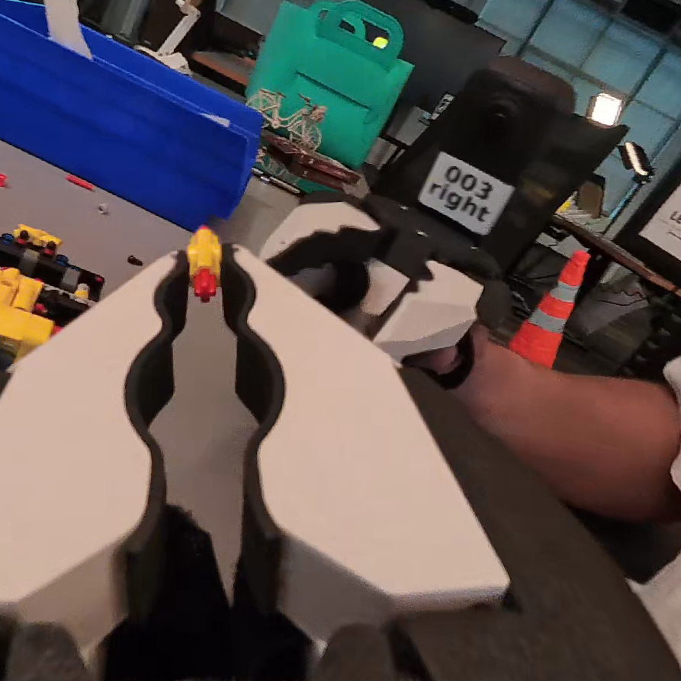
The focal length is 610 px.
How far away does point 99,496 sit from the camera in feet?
0.233

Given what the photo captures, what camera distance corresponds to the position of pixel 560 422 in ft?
1.393

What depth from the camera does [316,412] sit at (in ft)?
0.293

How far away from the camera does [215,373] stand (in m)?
0.368

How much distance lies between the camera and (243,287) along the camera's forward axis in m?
0.118

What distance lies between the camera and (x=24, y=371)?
86mm

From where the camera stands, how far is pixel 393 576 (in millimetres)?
70

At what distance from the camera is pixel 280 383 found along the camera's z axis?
94mm

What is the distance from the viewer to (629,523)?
469 millimetres
